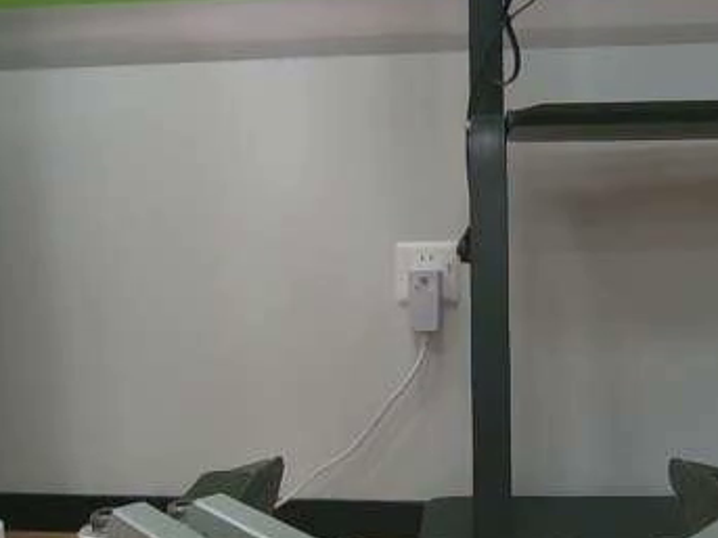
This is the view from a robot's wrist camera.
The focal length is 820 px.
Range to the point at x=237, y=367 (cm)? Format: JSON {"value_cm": 120.9}
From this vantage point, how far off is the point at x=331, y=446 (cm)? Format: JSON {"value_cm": 119.5}
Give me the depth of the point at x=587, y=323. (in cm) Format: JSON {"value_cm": 110.8}
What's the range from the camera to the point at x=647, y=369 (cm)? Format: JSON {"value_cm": 109.9}
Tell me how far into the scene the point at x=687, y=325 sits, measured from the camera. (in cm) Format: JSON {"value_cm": 108.4}
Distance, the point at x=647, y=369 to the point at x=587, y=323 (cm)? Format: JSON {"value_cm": 10.6}
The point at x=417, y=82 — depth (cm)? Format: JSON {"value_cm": 112.0}
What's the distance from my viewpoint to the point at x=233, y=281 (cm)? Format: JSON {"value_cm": 119.7}
